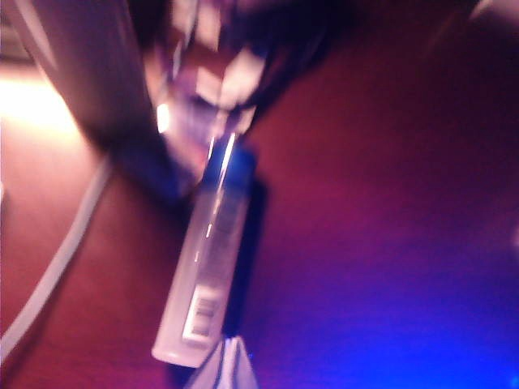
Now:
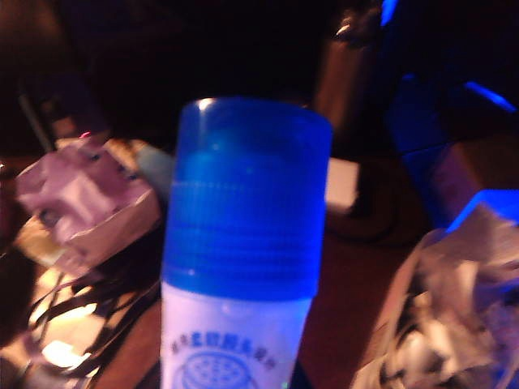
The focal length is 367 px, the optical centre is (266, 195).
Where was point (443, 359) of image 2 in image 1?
out of view
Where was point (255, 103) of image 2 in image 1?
moved
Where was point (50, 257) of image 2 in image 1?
out of view
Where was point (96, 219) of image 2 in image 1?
out of view
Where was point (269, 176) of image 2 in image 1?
moved
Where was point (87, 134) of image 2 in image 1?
out of view
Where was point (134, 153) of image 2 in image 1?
out of view
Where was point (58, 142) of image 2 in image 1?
out of view
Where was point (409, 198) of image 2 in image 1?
out of view
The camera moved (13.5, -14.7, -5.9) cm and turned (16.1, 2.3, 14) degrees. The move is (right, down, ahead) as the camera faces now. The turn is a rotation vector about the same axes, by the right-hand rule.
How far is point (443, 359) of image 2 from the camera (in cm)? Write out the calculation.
Same point in image 1: out of view, so can't triangulate
Depth by eye ≈ 33.9 cm
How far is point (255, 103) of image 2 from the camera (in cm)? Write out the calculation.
Same point in image 1: it moved, so can't triangulate
Depth by eye ≈ 7.4 cm
